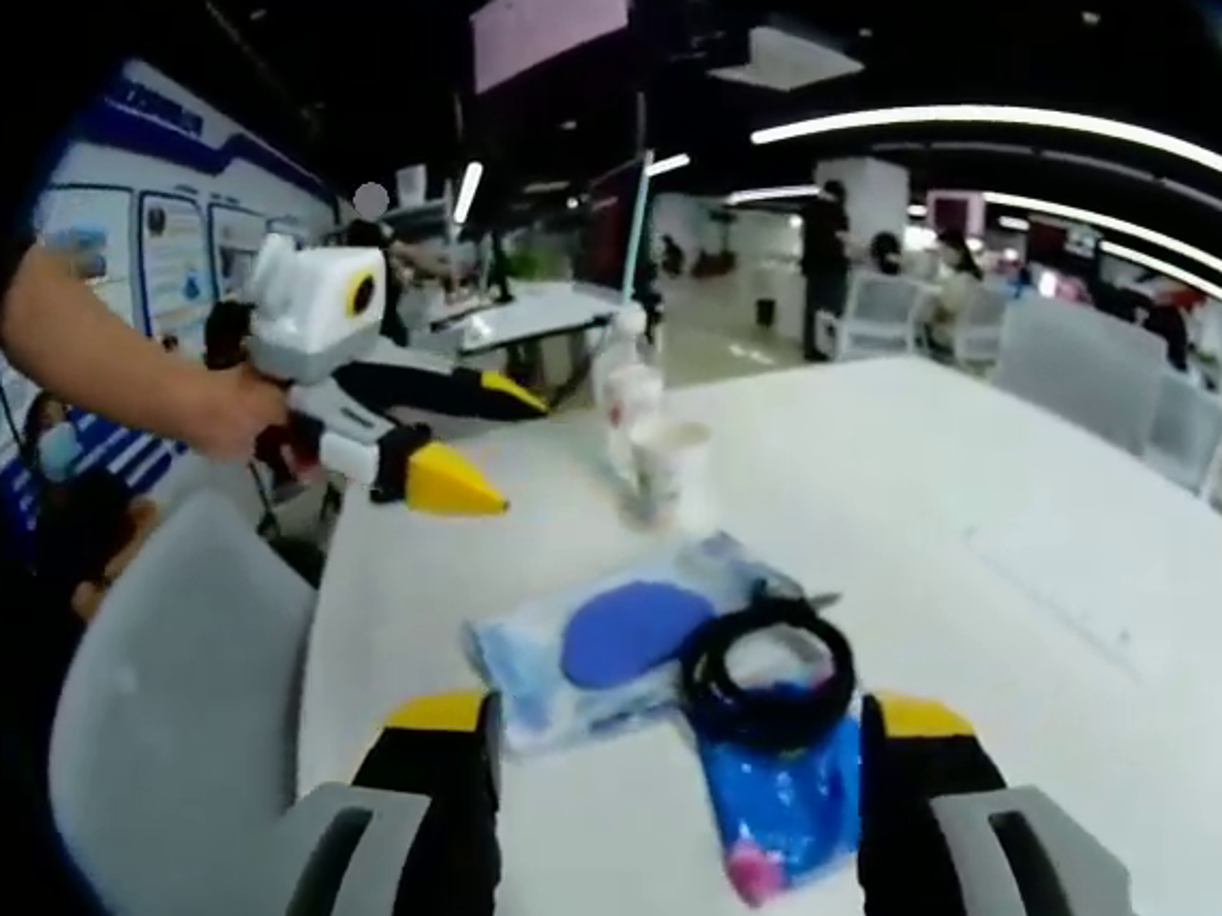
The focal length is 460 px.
**Comparing closeness to the camera, which of these claims is a mistake: the long white strip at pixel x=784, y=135 is nearer or the paper cup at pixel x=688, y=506 is nearer?**
the long white strip is nearer

**If a waterline drawn on the image rose steadily from its bottom edge, which of the paper cup or the long white strip would it reach first?**
the paper cup

**Towing the long white strip and the paper cup away from the lens together, is the paper cup the trailing one?**
yes

**Looking from the bottom of the picture upward, is the long white strip seen later than the paper cup?**
yes

